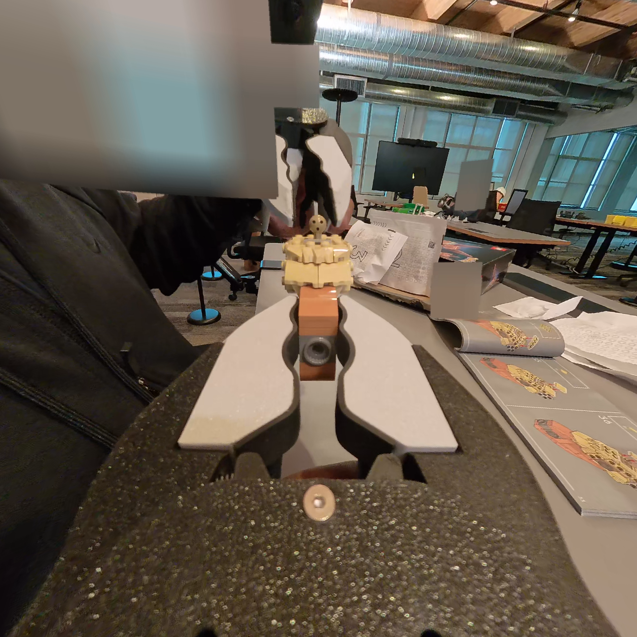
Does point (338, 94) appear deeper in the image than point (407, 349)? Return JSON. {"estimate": true}
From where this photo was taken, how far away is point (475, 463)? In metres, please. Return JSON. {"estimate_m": 0.060}
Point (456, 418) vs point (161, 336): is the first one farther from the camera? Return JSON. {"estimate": false}
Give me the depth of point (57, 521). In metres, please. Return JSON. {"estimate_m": 0.106}
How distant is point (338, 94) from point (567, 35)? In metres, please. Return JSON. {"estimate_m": 4.338}
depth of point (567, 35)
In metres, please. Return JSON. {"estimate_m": 4.153}
